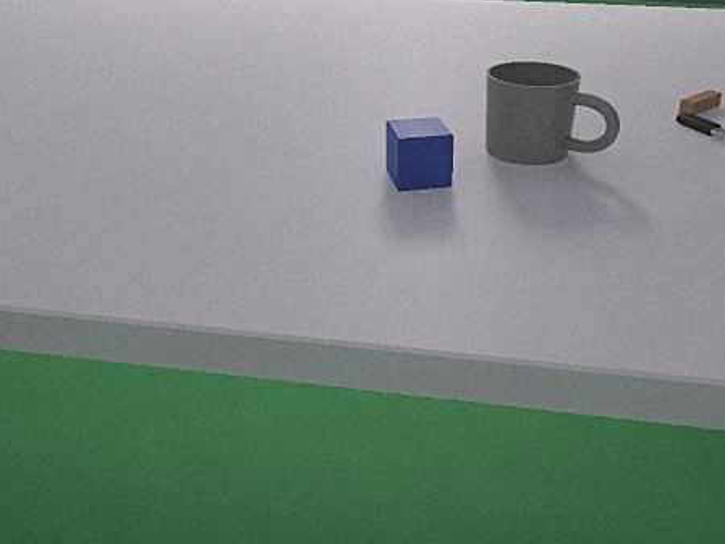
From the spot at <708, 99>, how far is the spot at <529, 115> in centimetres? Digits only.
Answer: 23.7
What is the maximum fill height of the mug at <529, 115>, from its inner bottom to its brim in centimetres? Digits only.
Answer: 5.9
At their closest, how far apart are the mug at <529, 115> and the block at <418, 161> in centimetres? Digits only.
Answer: 4.8
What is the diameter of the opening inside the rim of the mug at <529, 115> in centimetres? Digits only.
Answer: 6.9
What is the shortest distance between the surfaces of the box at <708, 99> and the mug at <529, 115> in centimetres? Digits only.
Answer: 14.9
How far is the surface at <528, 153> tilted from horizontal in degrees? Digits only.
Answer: 87
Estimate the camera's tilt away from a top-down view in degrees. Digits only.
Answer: 59
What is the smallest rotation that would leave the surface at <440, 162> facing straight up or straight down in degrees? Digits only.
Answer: 90
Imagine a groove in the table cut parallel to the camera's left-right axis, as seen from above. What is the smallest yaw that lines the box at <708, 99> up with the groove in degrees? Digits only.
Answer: 37
